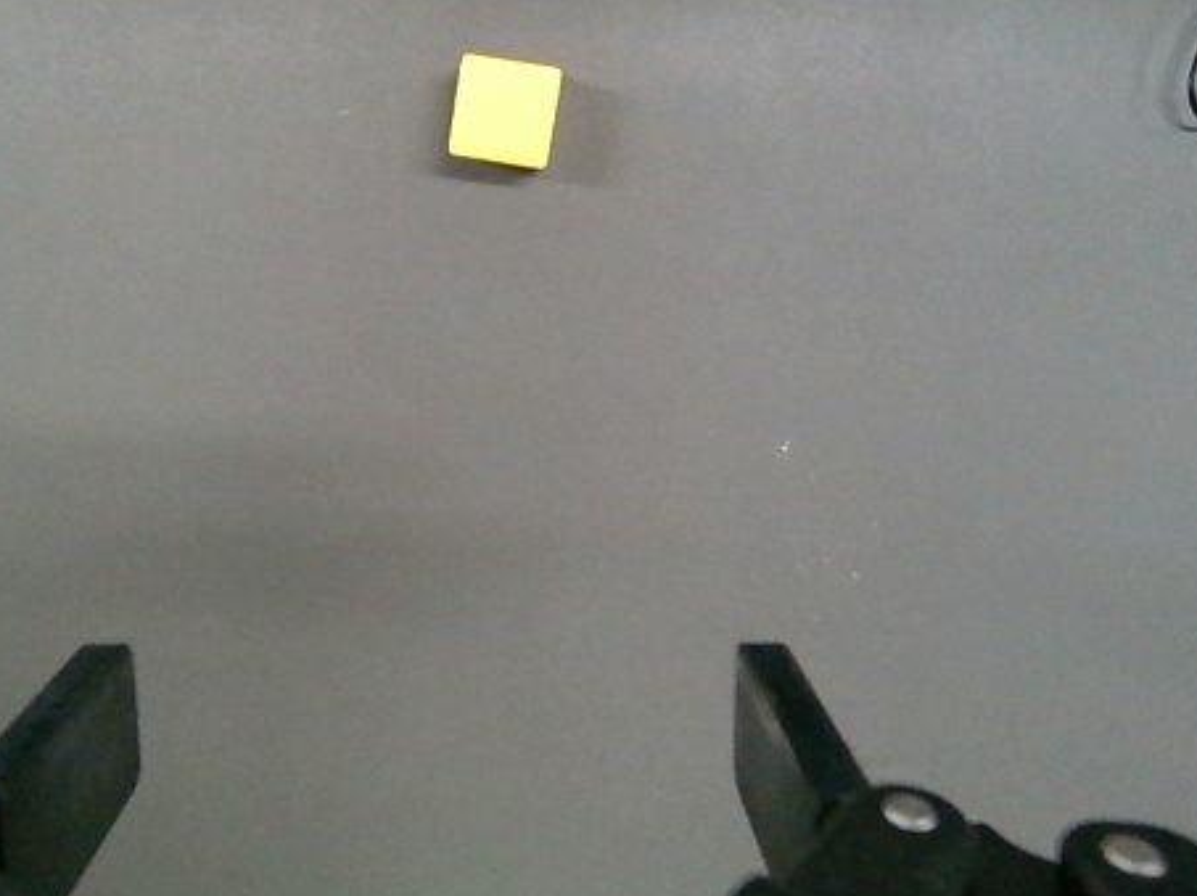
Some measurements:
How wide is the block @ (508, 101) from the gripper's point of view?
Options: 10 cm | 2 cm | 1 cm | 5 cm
5 cm
